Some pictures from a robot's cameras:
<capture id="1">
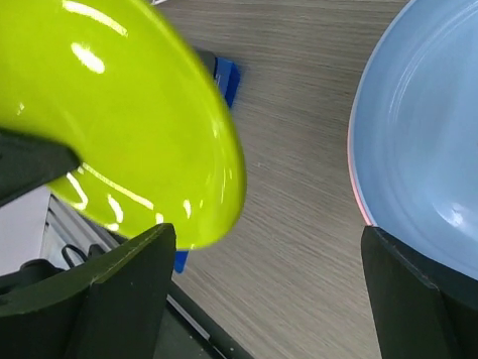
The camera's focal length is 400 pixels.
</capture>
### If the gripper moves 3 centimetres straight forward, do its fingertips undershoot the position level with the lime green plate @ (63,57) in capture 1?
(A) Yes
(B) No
(A) Yes

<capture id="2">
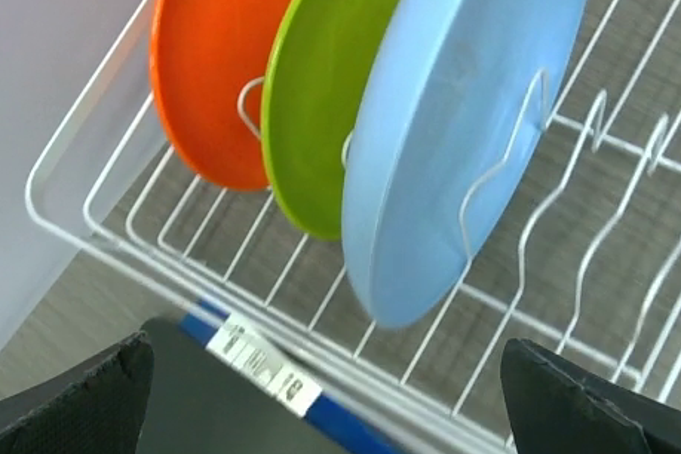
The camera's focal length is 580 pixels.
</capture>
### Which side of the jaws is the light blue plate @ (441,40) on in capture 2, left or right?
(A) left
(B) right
(B) right

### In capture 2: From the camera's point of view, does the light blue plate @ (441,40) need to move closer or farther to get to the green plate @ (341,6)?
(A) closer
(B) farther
(B) farther

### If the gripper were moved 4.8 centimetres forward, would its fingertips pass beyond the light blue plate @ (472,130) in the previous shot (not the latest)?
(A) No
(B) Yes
(A) No

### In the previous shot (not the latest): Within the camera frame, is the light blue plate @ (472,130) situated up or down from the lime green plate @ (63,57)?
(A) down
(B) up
(A) down

